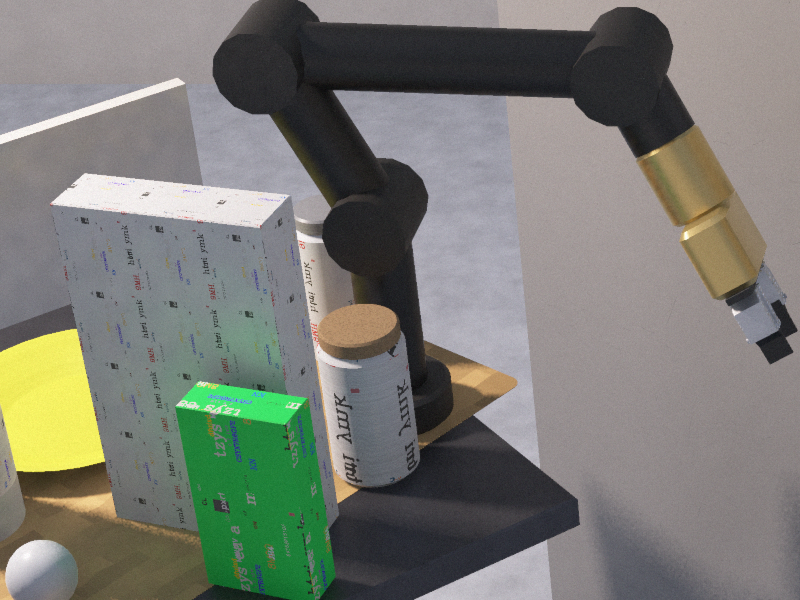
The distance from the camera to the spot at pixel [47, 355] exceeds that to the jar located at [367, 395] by 0.9 ft.
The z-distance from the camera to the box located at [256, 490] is 5.4 ft.
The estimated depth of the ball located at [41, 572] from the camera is 5.5 ft.
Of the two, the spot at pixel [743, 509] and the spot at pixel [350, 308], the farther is the spot at pixel [743, 509].
